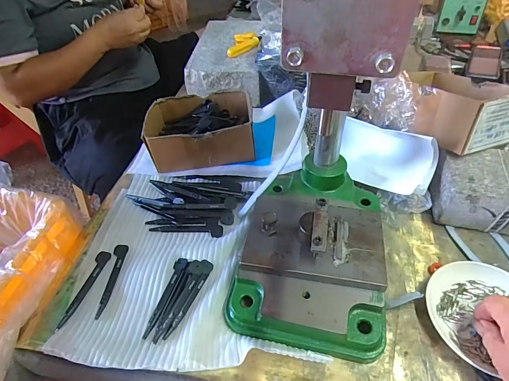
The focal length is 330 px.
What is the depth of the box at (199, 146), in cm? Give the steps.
Edge pixels: (142, 138), (251, 125)
True size ≈ 18.1 cm
Size in pixels = √((251 − 142)² + (138 − 125)²) = 110 px
Distance from the camera = focal length × true size ÷ size in pixels = 330 × 18.1 ÷ 110 = 54.3 cm
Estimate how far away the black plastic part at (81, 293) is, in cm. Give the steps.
Edge pixels: (106, 252), (54, 331)
True size ≈ 11.0 cm
Size in pixels = √((106 − 54)² + (331 − 252)²) = 95 px
Distance from the camera = focal length × true size ÷ size in pixels = 330 × 11.0 ÷ 95 = 38.2 cm
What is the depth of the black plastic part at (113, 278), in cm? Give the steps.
Edge pixels: (123, 244), (95, 319)
True size ≈ 9.6 cm
Size in pixels = √((123 − 95)² + (319 − 244)²) = 80 px
Distance from the camera = focal length × true size ÷ size in pixels = 330 × 9.6 ÷ 80 = 39.6 cm
